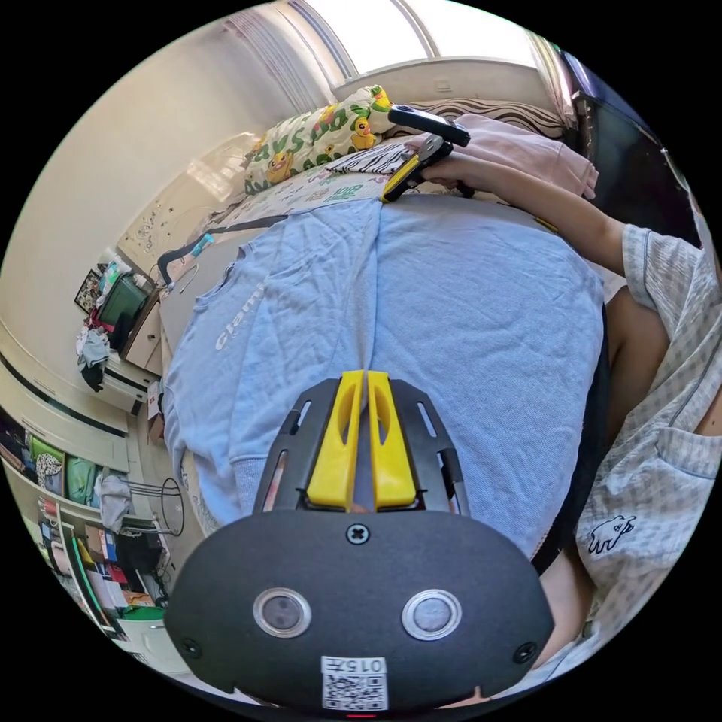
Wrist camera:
the depth at pixel (305, 467)? Reply in plain English.
The depth of pixel (305, 467) is 0.068 m.
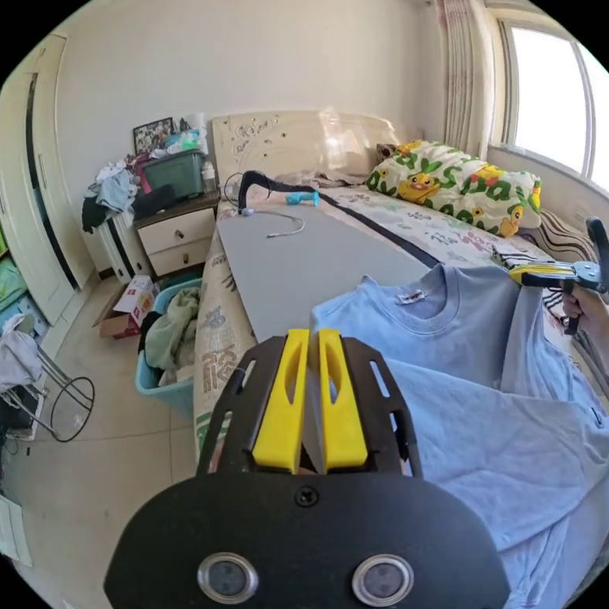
the depth at pixel (299, 163)? Reply in plain English.
The depth of pixel (299, 163) is 1.540 m.
